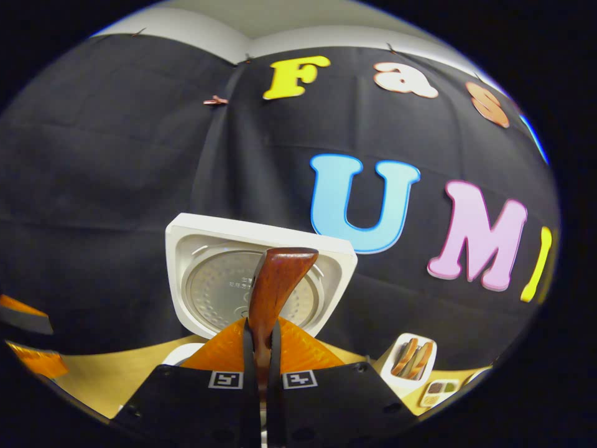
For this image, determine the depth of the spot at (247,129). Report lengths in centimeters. 65.9 centimeters
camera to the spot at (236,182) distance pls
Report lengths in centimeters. 67.2 centimeters
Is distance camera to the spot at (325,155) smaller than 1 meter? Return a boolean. True
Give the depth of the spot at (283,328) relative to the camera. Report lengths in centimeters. 11.4 centimeters
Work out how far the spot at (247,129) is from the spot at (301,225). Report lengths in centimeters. 45.4 centimeters
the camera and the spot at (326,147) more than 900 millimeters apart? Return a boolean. False
